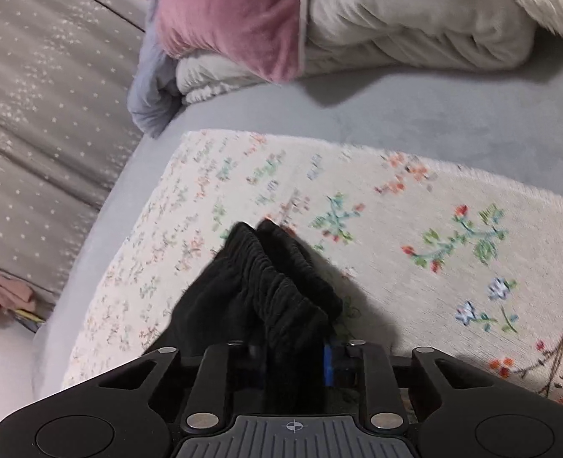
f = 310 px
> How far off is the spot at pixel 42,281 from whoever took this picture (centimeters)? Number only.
186.2
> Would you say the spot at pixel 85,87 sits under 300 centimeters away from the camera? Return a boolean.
True
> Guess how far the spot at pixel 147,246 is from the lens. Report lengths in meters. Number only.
0.410
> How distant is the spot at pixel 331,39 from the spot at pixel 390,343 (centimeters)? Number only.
19.7
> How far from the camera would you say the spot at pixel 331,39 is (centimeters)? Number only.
19.4
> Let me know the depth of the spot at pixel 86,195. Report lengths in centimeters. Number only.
186.7
